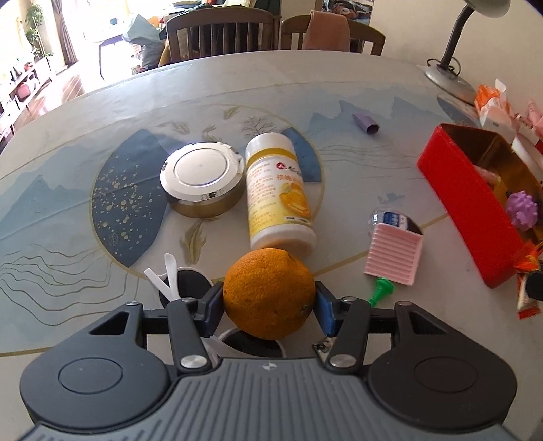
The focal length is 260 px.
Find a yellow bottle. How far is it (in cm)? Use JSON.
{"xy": [277, 191], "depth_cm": 17.0}
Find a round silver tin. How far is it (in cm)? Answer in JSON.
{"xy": [202, 183], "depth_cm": 19.8}
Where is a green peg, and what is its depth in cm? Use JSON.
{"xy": [381, 288], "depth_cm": 17.0}
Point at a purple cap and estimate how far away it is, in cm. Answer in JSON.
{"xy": [364, 123], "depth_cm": 28.6}
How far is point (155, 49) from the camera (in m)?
1.64
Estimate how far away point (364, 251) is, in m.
0.20
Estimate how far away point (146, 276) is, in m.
0.17
